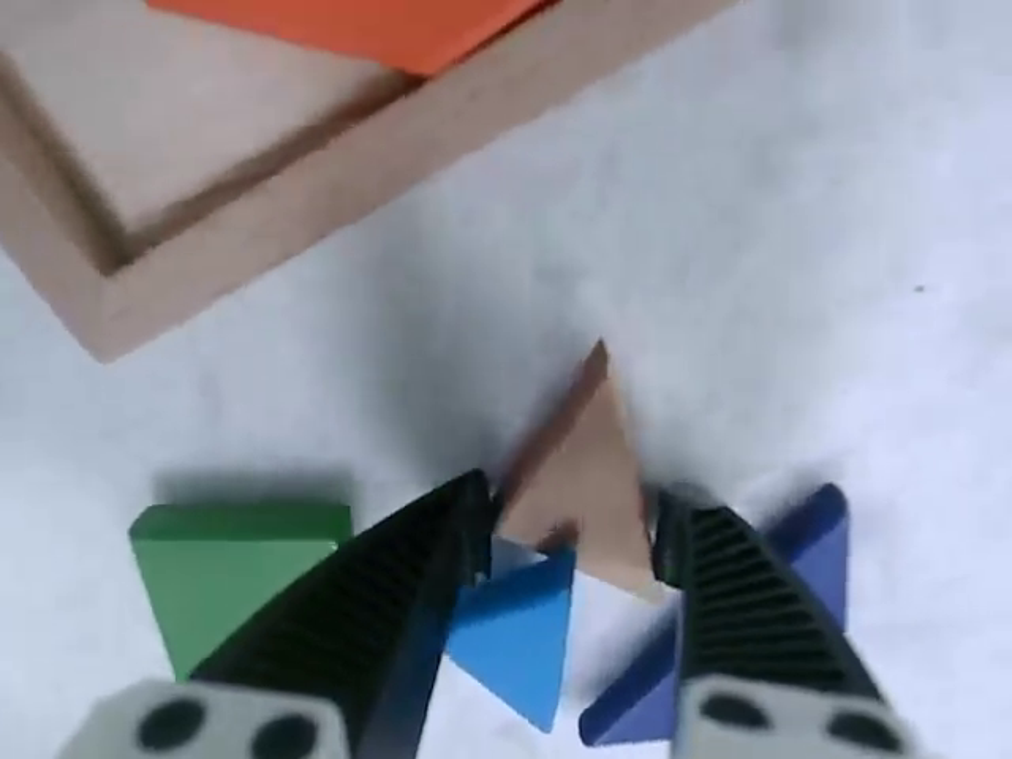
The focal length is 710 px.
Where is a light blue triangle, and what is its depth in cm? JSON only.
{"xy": [514, 625], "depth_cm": 11.2}
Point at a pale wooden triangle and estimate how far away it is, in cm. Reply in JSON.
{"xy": [593, 459], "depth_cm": 10.7}
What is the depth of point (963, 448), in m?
0.114
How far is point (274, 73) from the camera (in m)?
0.089
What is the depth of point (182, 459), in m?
0.113
